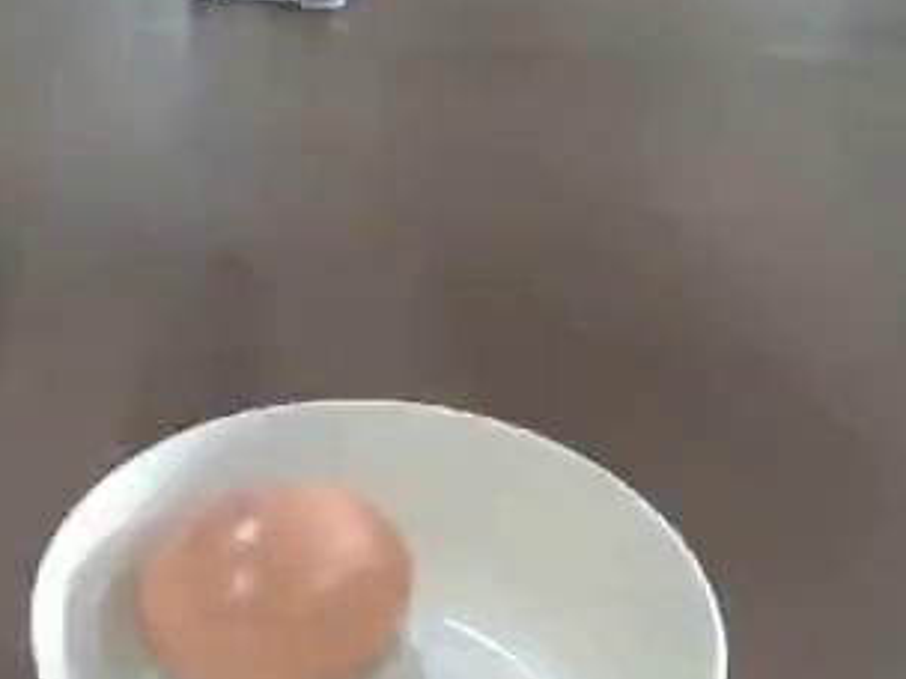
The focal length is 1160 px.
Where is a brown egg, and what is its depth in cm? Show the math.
Location: (272, 591)
Endpoints: (138, 594), (406, 594)
Apparent size = 406 - 138 = 268 px
Physical size ≈ 5.3 cm
Depth = focal length · physical size / apparent size = 1160 · 5.3 / 268 = 22.9 cm
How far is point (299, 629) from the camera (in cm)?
21.9
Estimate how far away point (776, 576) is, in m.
0.286
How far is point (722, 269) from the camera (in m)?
0.427
